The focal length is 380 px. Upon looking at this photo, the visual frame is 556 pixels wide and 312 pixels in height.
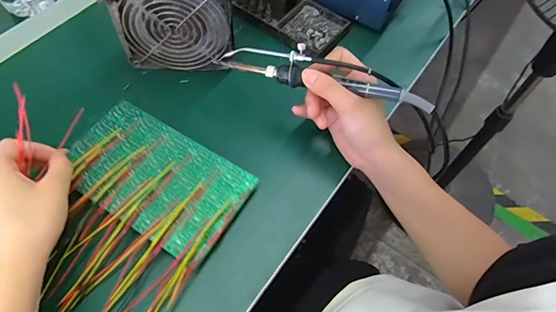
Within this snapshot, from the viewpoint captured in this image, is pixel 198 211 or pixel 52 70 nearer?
pixel 198 211

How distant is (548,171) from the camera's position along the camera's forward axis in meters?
1.25

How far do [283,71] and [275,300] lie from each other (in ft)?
1.20

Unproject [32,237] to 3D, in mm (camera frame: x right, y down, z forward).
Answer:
(-181, 60, 277)

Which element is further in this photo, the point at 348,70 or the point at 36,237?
the point at 348,70

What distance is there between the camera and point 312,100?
1.182 ft

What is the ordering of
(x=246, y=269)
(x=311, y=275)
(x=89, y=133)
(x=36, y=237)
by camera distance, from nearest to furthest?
(x=36, y=237)
(x=246, y=269)
(x=89, y=133)
(x=311, y=275)

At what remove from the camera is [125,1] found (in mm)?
363

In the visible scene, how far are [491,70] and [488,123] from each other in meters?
0.77

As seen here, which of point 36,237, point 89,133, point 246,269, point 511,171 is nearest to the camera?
point 36,237

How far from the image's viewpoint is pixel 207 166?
14.60 inches

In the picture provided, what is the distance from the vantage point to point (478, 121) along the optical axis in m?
1.41

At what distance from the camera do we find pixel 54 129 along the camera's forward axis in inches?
15.33

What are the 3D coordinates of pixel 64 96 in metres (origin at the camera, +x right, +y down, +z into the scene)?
(-0.233, -0.065, 0.410)

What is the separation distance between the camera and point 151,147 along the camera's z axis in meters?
0.38

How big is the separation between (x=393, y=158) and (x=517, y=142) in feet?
3.67

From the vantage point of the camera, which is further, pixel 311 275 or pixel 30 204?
pixel 311 275

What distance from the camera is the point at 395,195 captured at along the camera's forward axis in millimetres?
382

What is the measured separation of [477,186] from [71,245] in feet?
4.11

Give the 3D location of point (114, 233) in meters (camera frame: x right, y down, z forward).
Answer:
(-0.146, 0.069, 0.335)

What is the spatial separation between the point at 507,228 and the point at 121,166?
4.083ft

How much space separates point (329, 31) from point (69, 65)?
311mm

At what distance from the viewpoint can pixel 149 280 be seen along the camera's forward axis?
320 millimetres
